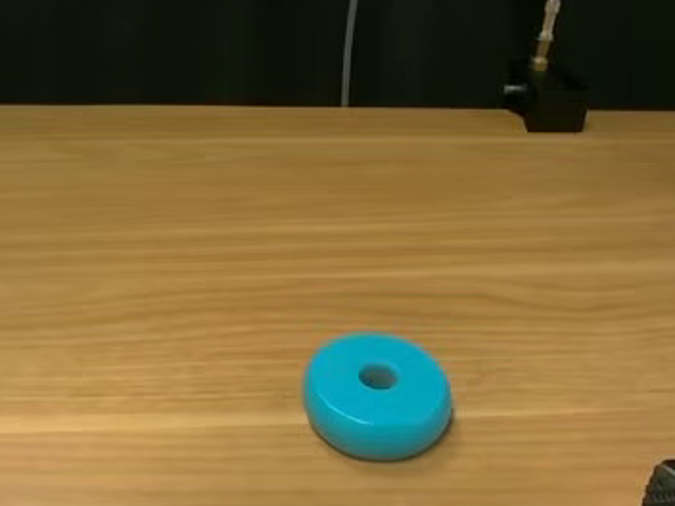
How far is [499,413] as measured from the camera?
331 millimetres

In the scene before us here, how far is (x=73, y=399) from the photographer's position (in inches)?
12.31

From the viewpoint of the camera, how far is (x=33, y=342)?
0.342m

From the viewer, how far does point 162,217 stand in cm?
44.7

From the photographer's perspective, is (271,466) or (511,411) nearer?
(271,466)

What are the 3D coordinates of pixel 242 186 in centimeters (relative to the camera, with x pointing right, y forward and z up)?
(-6.3, 49.0, 4.3)

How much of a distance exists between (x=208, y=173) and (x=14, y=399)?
23.1 cm

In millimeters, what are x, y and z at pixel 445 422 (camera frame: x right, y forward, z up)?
(43, 307, -68)

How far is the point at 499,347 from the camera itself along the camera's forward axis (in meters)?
0.370

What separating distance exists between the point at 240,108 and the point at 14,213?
0.224m

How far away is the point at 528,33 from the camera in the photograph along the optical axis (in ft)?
2.222

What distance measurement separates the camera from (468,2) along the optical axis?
653 mm

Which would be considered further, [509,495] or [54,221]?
[54,221]

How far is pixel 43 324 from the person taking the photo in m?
0.352

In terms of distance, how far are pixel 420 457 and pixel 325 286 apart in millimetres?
123

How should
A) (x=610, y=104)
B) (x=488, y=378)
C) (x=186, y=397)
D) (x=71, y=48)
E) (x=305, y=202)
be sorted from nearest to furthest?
(x=186, y=397) → (x=488, y=378) → (x=305, y=202) → (x=71, y=48) → (x=610, y=104)

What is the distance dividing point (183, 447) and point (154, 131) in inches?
12.51

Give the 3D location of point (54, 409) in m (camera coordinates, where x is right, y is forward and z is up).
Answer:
(-0.119, 0.307, -0.066)

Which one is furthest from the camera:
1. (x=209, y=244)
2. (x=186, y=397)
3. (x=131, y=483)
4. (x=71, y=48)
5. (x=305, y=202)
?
(x=71, y=48)

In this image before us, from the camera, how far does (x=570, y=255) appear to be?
448 mm

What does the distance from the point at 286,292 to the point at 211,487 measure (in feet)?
0.439

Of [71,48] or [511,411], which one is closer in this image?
[511,411]

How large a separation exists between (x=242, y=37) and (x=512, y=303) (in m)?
0.364
